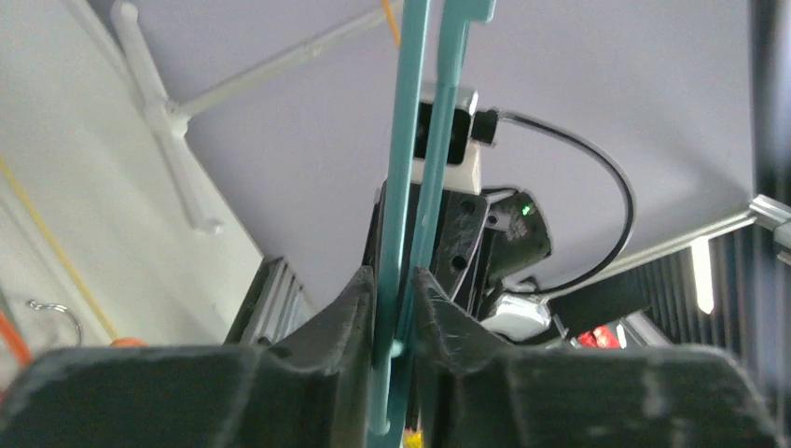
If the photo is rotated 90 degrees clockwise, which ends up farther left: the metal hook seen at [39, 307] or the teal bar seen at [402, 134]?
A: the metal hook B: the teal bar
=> A
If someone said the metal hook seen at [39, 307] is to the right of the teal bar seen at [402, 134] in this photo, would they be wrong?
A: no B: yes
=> B
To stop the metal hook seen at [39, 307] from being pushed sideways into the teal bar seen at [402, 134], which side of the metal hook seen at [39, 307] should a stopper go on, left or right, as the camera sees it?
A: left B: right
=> B
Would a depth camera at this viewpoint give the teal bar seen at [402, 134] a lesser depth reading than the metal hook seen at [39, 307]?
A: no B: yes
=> B
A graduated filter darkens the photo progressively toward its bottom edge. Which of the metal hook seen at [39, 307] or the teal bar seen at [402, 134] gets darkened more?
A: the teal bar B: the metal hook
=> B
